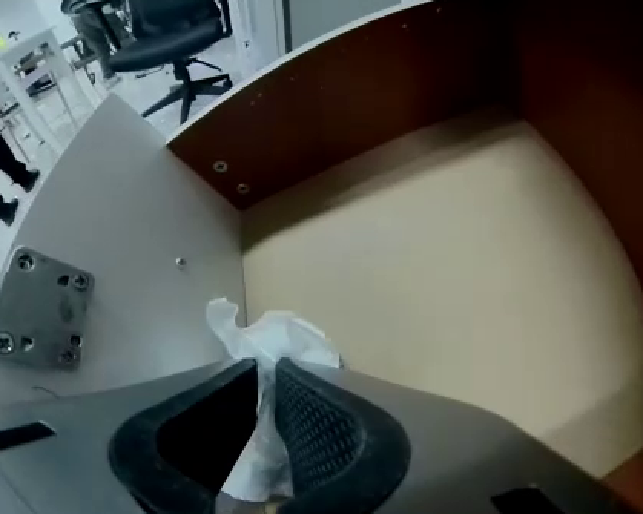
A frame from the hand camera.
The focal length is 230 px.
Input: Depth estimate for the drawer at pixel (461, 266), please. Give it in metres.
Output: Approx. 0.137 metres.
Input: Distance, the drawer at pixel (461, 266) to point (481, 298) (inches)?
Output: Approx. 0.9 inches.
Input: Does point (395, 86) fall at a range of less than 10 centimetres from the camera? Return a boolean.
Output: False
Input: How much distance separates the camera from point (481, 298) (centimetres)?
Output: Approx. 12.7 centimetres.
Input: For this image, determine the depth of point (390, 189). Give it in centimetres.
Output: Approx. 17.0 centimetres.
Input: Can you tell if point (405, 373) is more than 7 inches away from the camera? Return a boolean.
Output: False
